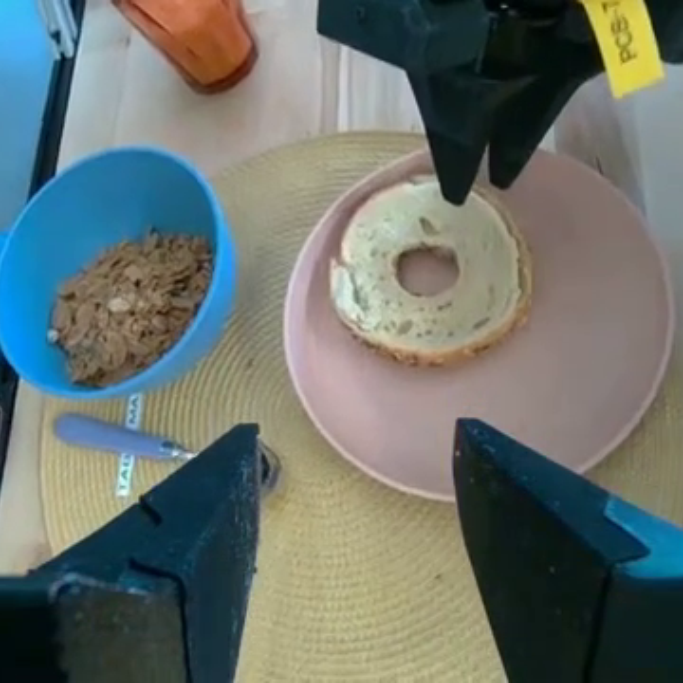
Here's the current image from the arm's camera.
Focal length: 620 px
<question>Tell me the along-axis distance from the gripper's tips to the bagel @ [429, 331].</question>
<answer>210 millimetres</answer>
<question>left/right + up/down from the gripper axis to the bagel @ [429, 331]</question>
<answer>right: 57 millimetres and down: 52 millimetres</answer>
